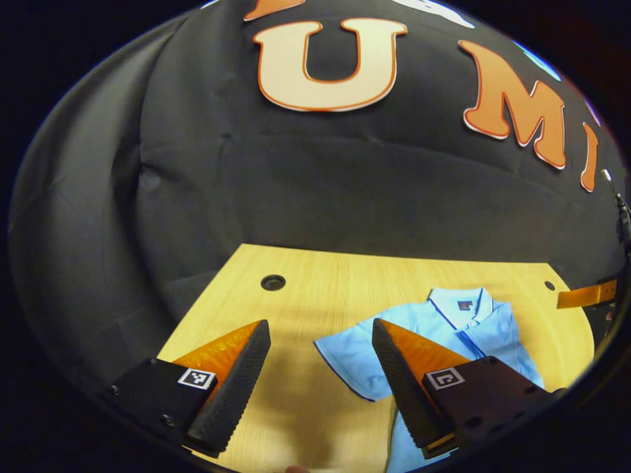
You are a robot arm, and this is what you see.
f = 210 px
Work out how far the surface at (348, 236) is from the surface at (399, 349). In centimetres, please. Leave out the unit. 43.1
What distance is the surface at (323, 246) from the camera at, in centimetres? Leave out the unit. 54.8
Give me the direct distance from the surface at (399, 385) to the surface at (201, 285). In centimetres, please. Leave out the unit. 62.6
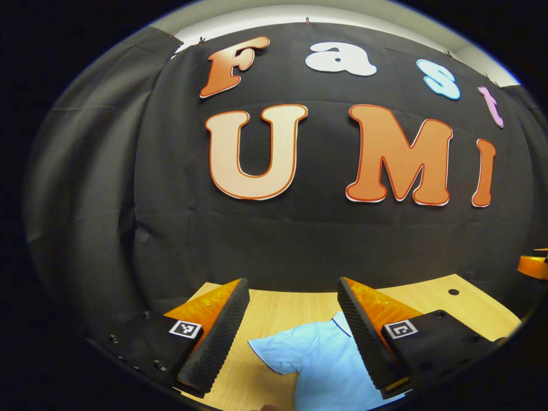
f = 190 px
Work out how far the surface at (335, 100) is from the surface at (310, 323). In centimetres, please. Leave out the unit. 74.5
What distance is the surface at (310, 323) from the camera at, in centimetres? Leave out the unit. 42.5
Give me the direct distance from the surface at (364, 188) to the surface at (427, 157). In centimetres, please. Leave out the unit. 22.7
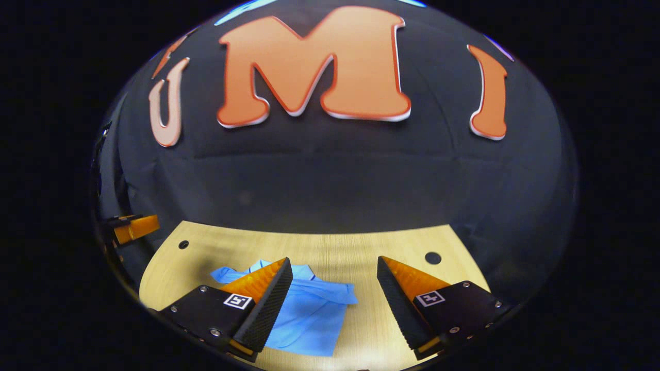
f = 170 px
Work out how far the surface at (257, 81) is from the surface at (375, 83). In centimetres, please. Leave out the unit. 20.5
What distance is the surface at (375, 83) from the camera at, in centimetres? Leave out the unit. 21.4
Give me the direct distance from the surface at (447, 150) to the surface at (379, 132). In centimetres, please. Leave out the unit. 16.7
